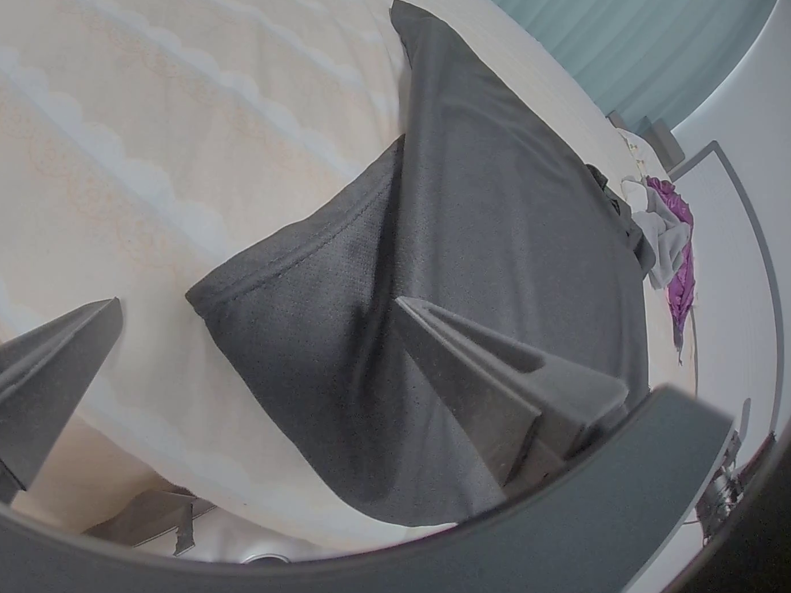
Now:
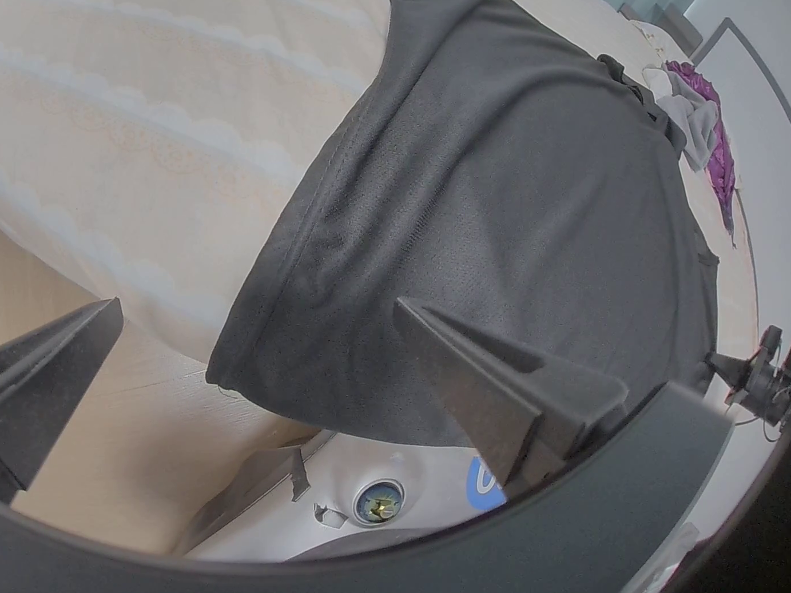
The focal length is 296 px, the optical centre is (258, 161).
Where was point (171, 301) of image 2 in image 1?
hidden
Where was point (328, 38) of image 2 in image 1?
[311, 93]
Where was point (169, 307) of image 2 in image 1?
hidden
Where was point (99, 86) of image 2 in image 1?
[39, 85]
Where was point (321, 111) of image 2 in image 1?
[278, 179]
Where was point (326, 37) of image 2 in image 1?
[310, 91]
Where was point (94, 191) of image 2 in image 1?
out of view
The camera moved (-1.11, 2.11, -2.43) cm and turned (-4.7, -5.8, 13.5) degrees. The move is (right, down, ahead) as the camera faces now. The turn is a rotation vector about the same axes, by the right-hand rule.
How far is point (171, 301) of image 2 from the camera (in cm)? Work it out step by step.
In image 1: hidden, so can't triangulate
Estimated depth ≈ 11.9 cm
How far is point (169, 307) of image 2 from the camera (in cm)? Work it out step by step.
In image 1: hidden, so can't triangulate
Estimated depth ≈ 11.9 cm
